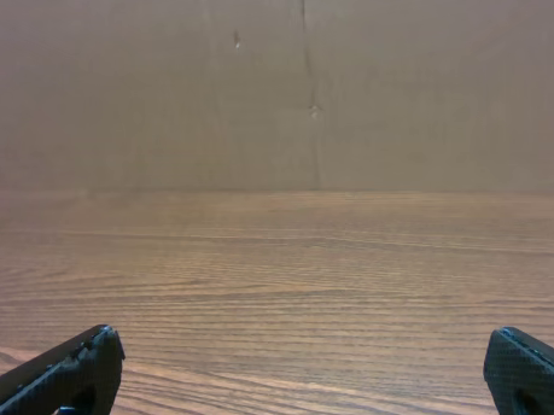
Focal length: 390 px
Is a brown cardboard wall in the frame? yes
In this picture, how far from the camera is the spot at (500, 387)? (Unit: inches) Somewhere near 3.4 inches.
Range to the spot at (548, 92)? (Unit: inches) Its depth is about 19.4 inches.
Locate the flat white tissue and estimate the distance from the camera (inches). I'd need a view that shows the flat white tissue, and this one doesn't.
